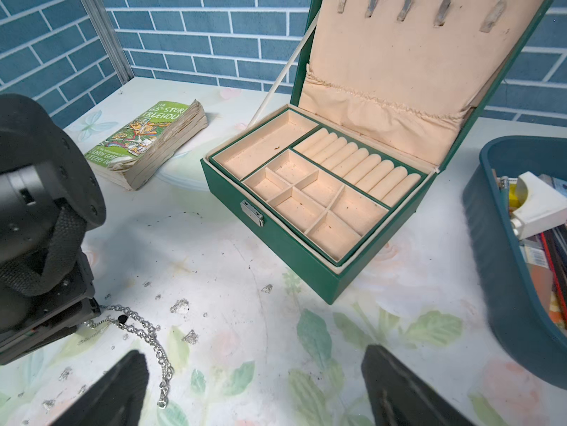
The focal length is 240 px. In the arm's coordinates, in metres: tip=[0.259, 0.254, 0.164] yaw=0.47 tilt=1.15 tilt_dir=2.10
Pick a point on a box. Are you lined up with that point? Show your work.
Box: pixel (327, 173)
Where the gripper would land if lowered straight down: (272, 399)
Error right in the image ~ 0.082 m
Error up in the image ~ 0.205 m
Image right, in the arm's axes = (cos(yaw), sin(yaw)) = (cos(0.47), sin(0.47)) = (0.892, 0.453)
Image up, in the arm's axes = (-sin(yaw), cos(yaw)) = (-0.453, 0.892)
Move = error right * image right + error up * image up = 0.082 * (0.892, 0.453) + 0.205 * (-0.453, 0.892) = (-0.020, 0.220) m
New position = tip + move = (0.259, 0.254) + (-0.020, 0.220) = (0.239, 0.474) m
Length of the move = sqrt((-0.020)**2 + 0.220**2) = 0.221 m
Lined up (within 0.02 m)? 0.221 >= 0.02, so no
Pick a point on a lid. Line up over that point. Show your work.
Lid: pixel (398, 78)
Where the gripper would land if lowered straight down: (272, 399)
Error right in the image ~ 0.174 m
Error up in the image ~ 0.285 m
Image right, in the arm's axes = (cos(yaw), sin(yaw)) = (cos(0.47), sin(0.47)) = (0.892, 0.453)
Image up, in the arm's axes = (-sin(yaw), cos(yaw)) = (-0.453, 0.892)
Move = error right * image right + error up * image up = 0.174 * (0.892, 0.453) + 0.285 * (-0.453, 0.892) = (0.026, 0.333) m
New position = tip + move = (0.259, 0.254) + (0.026, 0.333) = (0.285, 0.587) m
Length of the move = sqrt(0.026**2 + 0.333**2) = 0.334 m
Lined up before moving (within 0.02 m)? 0.334 >= 0.02, so no
